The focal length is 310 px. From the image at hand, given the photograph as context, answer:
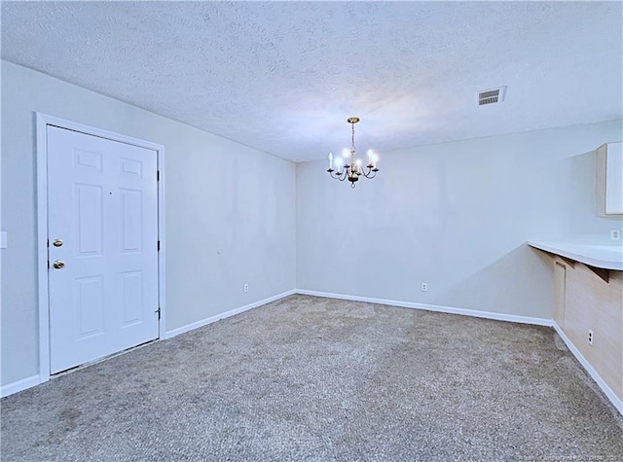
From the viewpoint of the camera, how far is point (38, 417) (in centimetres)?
206

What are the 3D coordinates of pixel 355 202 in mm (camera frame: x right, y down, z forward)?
(754, -481, 5270)

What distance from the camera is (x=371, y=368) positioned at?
278 centimetres

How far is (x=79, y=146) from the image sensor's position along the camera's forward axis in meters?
2.75

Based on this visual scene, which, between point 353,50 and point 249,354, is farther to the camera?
point 249,354

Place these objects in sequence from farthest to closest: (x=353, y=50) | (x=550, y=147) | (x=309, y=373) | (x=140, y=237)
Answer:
(x=550, y=147) > (x=140, y=237) > (x=309, y=373) > (x=353, y=50)

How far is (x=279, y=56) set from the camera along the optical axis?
223cm

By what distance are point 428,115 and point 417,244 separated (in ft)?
6.74

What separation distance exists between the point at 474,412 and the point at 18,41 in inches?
155

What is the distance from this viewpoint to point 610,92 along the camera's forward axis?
112 inches

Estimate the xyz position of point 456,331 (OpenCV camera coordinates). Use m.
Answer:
(1.75, 1.21, 3.74)

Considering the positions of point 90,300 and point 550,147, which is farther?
point 550,147

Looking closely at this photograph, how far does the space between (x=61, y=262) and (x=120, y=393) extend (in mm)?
1222

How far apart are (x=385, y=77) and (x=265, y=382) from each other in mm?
2679

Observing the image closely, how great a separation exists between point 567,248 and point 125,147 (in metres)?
4.45

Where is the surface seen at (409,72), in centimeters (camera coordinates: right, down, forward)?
(77, -125, 244)

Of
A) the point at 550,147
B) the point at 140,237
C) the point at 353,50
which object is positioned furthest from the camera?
the point at 550,147

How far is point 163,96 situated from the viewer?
115 inches

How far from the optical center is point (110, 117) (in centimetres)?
297

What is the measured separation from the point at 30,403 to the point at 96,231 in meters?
1.41

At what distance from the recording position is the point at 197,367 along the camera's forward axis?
280cm

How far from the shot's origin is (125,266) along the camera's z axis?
3.13 metres

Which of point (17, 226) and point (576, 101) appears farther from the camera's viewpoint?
point (576, 101)
